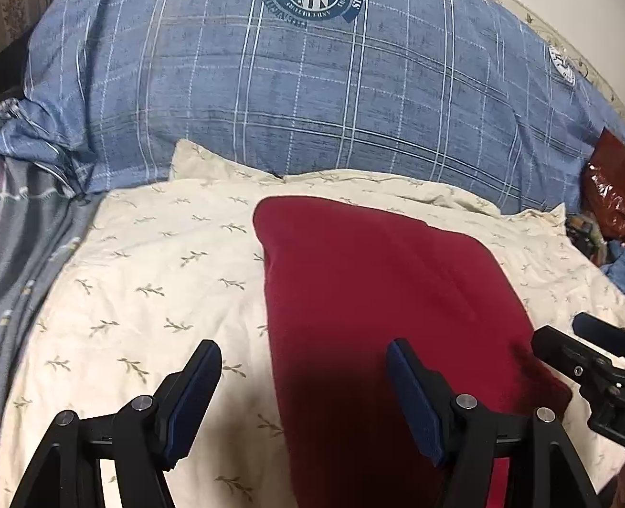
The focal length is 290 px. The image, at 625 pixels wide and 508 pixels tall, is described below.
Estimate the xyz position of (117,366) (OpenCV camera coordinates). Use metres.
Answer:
(-0.130, 0.075, 0.158)

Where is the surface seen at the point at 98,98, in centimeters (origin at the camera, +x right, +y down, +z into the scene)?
(-30.5, -23.2, 30.5)

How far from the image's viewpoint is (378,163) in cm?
41.0

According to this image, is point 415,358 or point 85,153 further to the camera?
point 85,153

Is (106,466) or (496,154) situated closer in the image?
(106,466)

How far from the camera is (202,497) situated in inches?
4.47

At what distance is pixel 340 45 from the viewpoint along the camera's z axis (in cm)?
34.4

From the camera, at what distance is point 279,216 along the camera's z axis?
0.648 ft

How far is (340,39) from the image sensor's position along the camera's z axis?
0.341 meters

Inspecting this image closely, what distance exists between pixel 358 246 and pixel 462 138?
35.8cm

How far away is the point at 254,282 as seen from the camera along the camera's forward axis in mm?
233

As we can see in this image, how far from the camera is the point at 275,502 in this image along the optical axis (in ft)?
0.389

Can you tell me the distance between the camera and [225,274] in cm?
23.6

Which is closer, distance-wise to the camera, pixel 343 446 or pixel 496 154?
pixel 343 446

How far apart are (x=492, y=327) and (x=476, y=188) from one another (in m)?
0.363

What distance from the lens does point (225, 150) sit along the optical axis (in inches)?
14.58

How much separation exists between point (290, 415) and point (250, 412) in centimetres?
4.7

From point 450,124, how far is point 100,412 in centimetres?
53.2

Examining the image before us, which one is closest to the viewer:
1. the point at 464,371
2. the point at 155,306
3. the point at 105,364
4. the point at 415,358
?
the point at 415,358

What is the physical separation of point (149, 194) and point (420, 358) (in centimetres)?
34.8

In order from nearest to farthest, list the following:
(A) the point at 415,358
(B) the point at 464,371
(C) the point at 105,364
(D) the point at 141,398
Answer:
(D) the point at 141,398
(A) the point at 415,358
(B) the point at 464,371
(C) the point at 105,364

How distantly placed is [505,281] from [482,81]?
14.61 inches

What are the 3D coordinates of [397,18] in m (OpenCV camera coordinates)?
(0.132, -0.356, 0.330)
